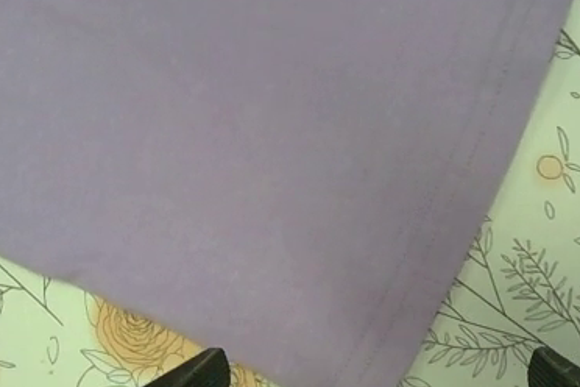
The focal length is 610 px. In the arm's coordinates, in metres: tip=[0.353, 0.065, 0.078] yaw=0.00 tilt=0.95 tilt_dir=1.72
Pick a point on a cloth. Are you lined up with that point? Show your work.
Cloth: at (276, 95)
Spot straight below the gripper: (417, 349)
Error right in the image ≈ -0.052 m
Error up in the image ≈ 0.093 m
Image right, in the arm's axes = (cos(yaw), sin(yaw)) = (cos(0.00), sin(0.00)) = (1.000, 0.000)
Image up, in the arm's axes = (-sin(yaw), cos(yaw)) = (0.000, 1.000)
Move = error right · image right + error up · image up = -0.052 · (1.000, 0.000) + 0.093 · (0.000, 1.000) = (-0.052, 0.093) m
Target = tip + move = (0.353, 0.065) + (-0.052, 0.093) = (0.301, 0.158) m
Distance to move = √((-0.052)² + 0.093²) = 0.107 m
Lined up (within 0.02 m)? 0.107 ≥ 0.02, so no
